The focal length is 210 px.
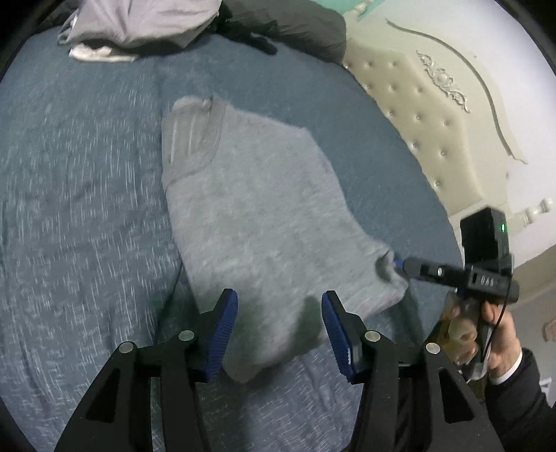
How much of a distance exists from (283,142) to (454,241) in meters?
0.75

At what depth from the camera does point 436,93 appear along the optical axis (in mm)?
559

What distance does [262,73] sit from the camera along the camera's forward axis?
40.7 centimetres

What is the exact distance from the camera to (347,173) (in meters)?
0.40

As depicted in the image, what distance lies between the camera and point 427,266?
227 mm

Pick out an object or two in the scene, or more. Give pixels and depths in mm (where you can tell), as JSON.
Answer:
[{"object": "blue bedspread", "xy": [80, 208]}, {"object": "grey sweater", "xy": [257, 216], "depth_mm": 210}]

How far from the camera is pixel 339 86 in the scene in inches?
26.85

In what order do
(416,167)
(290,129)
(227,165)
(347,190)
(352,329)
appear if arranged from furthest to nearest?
(416,167) > (347,190) > (290,129) > (227,165) > (352,329)

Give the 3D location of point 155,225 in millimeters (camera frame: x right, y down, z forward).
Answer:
(-106, -10, 163)

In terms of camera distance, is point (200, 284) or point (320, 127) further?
point (320, 127)

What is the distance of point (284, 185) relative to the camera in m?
0.25

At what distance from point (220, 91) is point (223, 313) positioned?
14.02 inches

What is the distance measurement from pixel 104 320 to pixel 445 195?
1017 mm

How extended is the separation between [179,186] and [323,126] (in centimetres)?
37.7

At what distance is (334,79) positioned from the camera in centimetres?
69.6

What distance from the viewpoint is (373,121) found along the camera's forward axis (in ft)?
2.23

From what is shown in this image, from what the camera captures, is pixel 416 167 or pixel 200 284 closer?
pixel 200 284

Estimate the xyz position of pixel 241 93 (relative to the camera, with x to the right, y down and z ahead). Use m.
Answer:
(-0.068, -0.263, 0.324)
